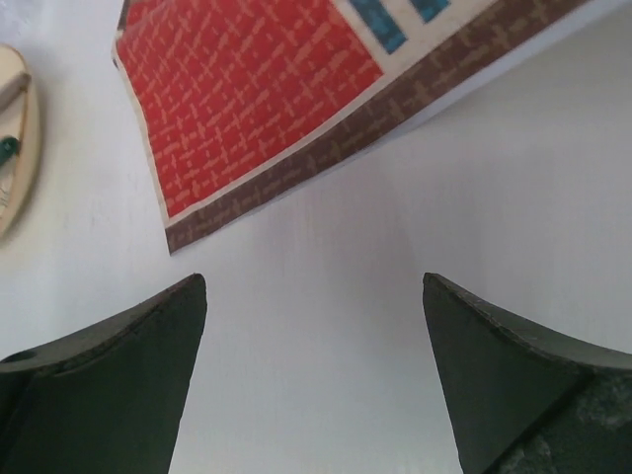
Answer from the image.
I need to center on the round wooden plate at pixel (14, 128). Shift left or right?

left

